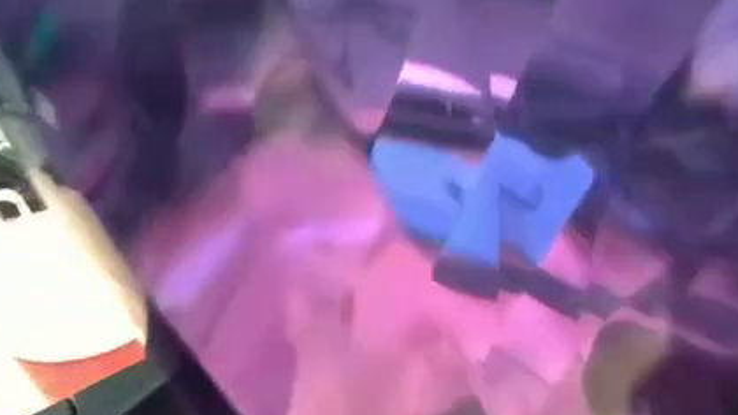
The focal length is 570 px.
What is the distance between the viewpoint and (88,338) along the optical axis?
24.9 centimetres

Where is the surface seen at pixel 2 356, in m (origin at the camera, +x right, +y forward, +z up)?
(-0.261, 0.409, -0.107)

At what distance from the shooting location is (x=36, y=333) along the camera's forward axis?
25.6 centimetres

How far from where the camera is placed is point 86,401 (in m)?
0.07

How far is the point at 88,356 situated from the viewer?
9.42 inches

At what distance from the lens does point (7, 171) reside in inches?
21.22

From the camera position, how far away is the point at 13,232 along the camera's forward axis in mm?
536

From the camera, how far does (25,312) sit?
27.0 cm

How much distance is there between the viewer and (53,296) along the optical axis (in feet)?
0.91

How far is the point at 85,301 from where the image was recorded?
273 mm
